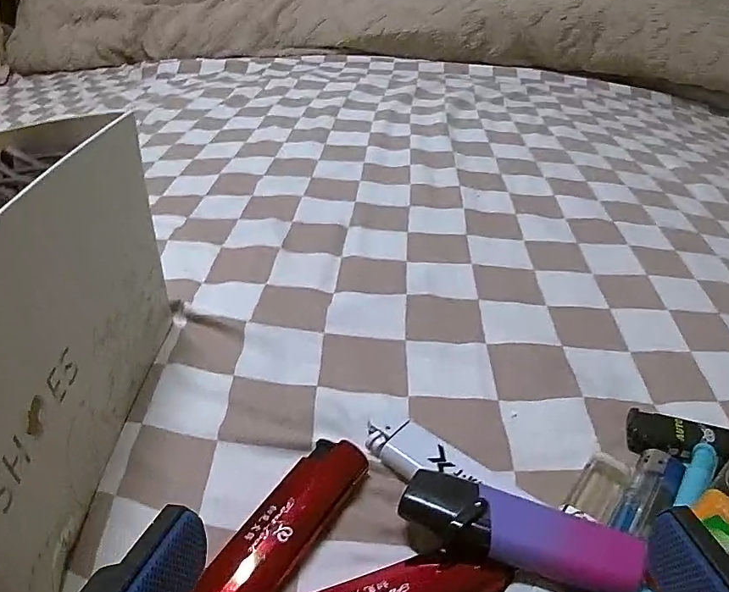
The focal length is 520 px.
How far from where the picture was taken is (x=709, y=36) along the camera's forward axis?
68.3cm

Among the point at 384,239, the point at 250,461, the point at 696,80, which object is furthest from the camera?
the point at 696,80

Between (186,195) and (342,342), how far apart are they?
21.9 centimetres

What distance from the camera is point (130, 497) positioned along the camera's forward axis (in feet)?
0.584

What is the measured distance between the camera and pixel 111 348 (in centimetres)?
20.2

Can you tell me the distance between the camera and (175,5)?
0.847 m

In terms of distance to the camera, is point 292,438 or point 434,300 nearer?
point 292,438

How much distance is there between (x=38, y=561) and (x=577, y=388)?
0.236 metres

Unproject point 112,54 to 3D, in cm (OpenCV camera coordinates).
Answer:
(-48.8, -46.9, 84.3)

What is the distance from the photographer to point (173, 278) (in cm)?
29.9

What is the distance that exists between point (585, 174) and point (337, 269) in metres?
0.276

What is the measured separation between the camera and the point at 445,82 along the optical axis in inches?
27.20

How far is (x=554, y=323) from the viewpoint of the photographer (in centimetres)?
26.6

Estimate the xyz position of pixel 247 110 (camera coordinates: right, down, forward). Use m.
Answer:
(-0.138, -0.215, 0.570)

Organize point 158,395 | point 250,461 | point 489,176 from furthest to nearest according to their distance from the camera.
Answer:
point 489,176 > point 158,395 > point 250,461

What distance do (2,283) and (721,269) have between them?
41.3cm

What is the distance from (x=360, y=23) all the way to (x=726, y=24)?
0.663 metres

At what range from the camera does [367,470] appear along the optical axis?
0.608ft

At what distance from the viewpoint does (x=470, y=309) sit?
10.84 inches

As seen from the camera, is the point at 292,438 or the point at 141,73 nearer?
the point at 292,438

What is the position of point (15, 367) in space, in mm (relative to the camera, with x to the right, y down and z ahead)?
(-110, 18, 137)

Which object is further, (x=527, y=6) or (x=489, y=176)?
(x=527, y=6)

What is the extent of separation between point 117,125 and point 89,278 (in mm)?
65
